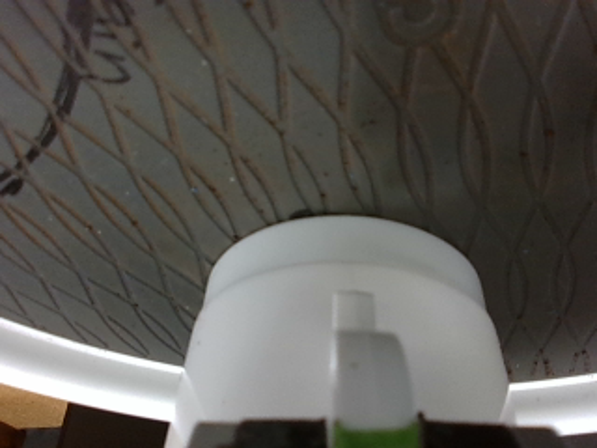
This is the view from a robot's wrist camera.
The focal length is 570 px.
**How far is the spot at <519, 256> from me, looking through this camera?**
Estimated at 12.0 cm.

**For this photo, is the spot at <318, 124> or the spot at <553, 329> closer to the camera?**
It's the spot at <318, 124>.

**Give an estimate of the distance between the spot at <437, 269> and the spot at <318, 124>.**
I'd say 4.0 cm.

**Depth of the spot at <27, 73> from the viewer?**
The spot at <27, 73> sits about 8.8 cm away.

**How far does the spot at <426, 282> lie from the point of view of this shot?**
Around 11.0 cm.

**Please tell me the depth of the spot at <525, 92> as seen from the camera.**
Estimated at 8.7 cm.

